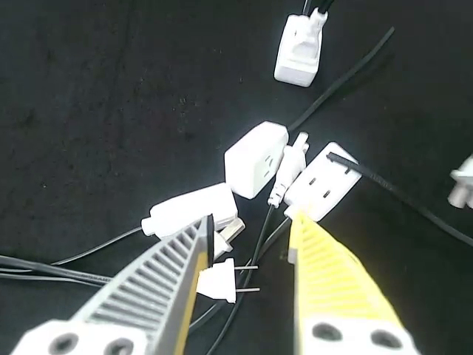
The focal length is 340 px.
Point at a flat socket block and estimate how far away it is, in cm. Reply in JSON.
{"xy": [323, 181], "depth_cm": 21.6}
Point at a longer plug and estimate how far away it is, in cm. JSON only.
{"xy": [191, 211], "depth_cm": 19.3}
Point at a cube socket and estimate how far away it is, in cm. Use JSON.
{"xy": [255, 157], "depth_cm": 20.0}
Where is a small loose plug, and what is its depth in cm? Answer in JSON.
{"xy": [216, 282], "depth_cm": 19.1}
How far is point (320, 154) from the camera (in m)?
0.22
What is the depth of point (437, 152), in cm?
25.3
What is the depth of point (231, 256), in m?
0.21
